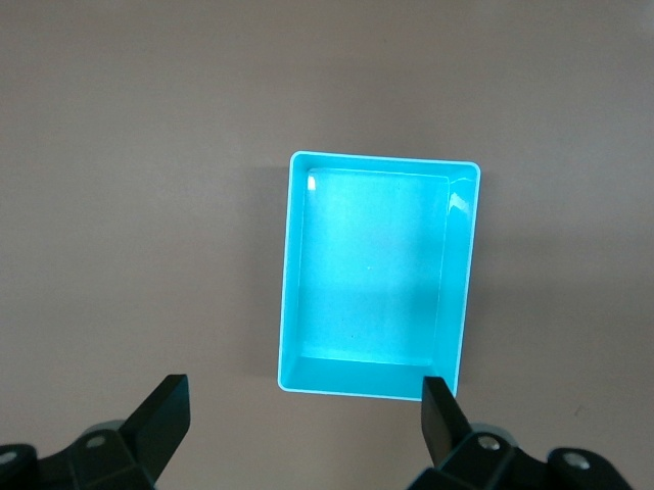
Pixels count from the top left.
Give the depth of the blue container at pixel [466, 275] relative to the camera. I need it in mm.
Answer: about 521 mm
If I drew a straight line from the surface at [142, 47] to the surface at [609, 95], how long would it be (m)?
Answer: about 0.700 m
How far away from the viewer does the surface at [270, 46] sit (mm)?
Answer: about 586 mm
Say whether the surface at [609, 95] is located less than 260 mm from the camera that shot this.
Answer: nope
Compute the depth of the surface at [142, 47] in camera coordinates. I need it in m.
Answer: about 0.592 m
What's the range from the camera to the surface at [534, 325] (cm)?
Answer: about 62.1 cm
